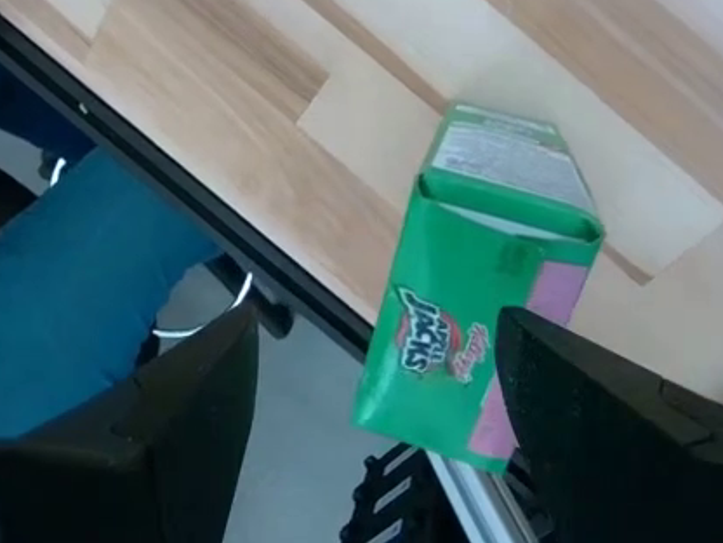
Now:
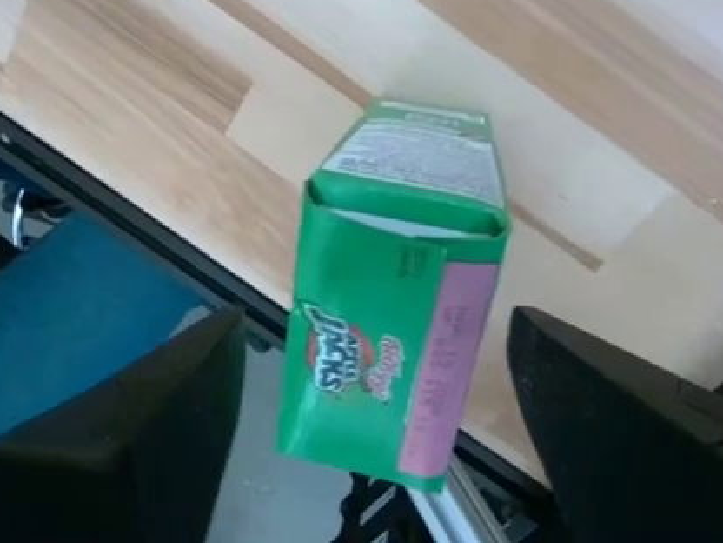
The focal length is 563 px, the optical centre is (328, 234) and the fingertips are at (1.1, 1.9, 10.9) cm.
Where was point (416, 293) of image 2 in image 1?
[510, 287]
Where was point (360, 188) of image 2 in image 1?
[466, 186]
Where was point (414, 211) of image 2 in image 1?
[515, 211]
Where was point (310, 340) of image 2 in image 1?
[402, 321]
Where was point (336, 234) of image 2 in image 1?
[440, 226]
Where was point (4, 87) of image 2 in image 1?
[89, 61]
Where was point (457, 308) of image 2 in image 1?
[547, 304]
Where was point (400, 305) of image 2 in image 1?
[493, 296]
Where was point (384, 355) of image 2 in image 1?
[472, 342]
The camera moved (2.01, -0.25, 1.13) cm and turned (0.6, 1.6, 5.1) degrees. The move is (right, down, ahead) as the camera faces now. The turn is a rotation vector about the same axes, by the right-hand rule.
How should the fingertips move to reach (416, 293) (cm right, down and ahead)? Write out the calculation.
Match in image 1: (510, 287)
Lens distortion: small
With the camera's turn undone = (510, 287) rotated by (-0.6, -1.6, -5.1) degrees = (497, 277)
Parallax in x = 497 - 416 = 81 px
Pixels from centre = 497 - 328 = 169 px
Depth = (focal length * move right - pixels from centre * move ahead) / parallax = (563 * 2.01 - 169 * 1.13) / 81 = (1131.63 - 190.97) / 81 = 940.66 / 81 = 11.6 cm
Right of the camera = (x - centre x) * depth / focal length = (416 - 328) * 11.6 / 563 = 1.8 cm
Down from the camera = (y - centre y) * depth / focal length = (293 - 234) * 11.6 / 563 = 1.2 cm
Offset = (right, down, depth) - fingertips = (1.8, 1.2, 11.6) - (1.1, 1.9, 10.9) = (0.7, -0.7, 0.7) cm
Between the fingers? maybe
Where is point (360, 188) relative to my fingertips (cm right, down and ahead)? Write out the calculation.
Match in image 1: (466, 186)
Lens distortion: small
With the camera's turn undone = (466, 186) rotated by (-0.6, -1.6, -5.1) degrees = (445, 181)
Parallax in x = 445 - 360 = 85 px
Pixels from centre = 445 - 328 = 117 px
Depth = (focal length * move right - pixels from centre * move ahead) / parallax = (563 * 2.01 - 117 * 1.13) / 85 = (1131.63 - 132.21) / 85 = 999.42 / 85 = 11.8 cm
Right of the camera = (x - centre x) * depth / focal length = (360 - 328) * 11.8 / 563 = 0.7 cm
Down from the camera = (y - centre y) * depth / focal length = (188 - 234) * 11.8 / 563 = -1.0 cm
Offset = (right, down, depth) - fingertips = (0.7, -1.0, 11.8) - (1.1, 1.9, 10.9) = (-0.4, -2.9, 0.9) cm
Between the fingers? no
